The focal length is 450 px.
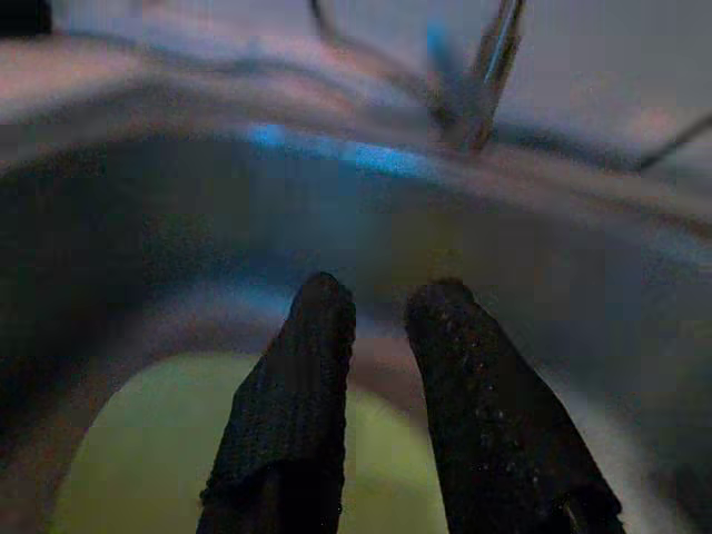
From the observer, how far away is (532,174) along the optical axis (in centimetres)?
33.8

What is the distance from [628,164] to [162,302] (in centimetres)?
39.8

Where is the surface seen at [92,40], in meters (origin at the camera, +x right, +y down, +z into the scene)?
(-0.242, -0.203, 0.405)

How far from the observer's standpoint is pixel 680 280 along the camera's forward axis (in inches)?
11.53

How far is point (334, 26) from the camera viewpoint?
1.177 feet

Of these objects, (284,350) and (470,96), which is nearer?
(284,350)

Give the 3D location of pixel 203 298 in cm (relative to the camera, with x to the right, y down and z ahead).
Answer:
(-12.9, 3.1, 37.3)

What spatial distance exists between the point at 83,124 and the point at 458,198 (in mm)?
262

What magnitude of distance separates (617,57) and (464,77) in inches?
5.62

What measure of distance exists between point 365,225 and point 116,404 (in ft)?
0.701

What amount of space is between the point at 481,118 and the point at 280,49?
0.193 m

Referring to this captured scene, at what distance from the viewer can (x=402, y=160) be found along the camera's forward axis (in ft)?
1.077

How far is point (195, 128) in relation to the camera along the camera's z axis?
12.56 inches

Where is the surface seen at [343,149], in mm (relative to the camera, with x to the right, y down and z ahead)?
(-10, -83, 329)

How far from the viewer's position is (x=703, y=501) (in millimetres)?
283

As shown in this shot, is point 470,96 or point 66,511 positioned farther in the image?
point 470,96

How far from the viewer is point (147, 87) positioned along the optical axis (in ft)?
1.181

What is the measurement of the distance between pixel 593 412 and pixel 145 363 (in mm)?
345

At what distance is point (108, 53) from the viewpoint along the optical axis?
40.0 cm

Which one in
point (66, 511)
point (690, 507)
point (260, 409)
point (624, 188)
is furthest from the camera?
point (624, 188)

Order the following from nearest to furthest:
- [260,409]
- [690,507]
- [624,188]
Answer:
[260,409]
[690,507]
[624,188]

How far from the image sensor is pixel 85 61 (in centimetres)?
38.7
